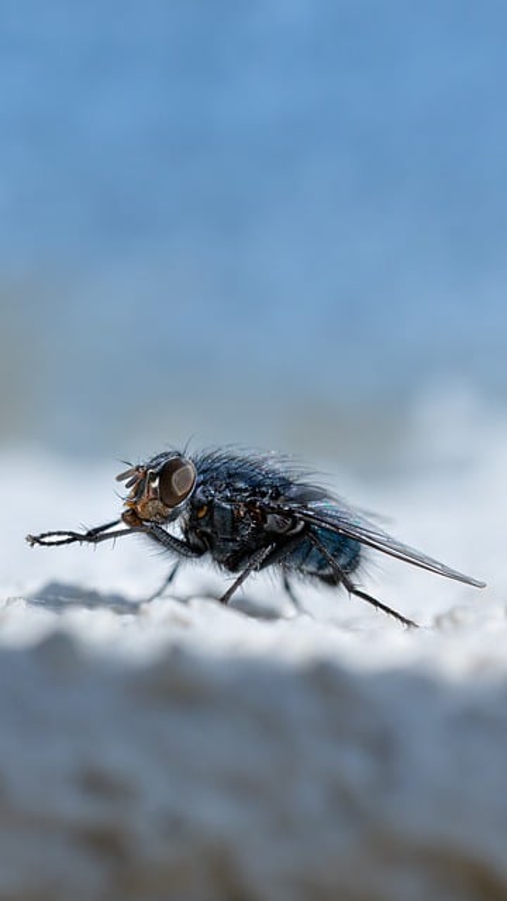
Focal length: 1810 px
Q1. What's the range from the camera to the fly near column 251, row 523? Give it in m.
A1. That's 0.075 m.

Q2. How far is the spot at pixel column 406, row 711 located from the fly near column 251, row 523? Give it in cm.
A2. They're about 2.9 cm apart.

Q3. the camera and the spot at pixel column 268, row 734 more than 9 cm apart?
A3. No.

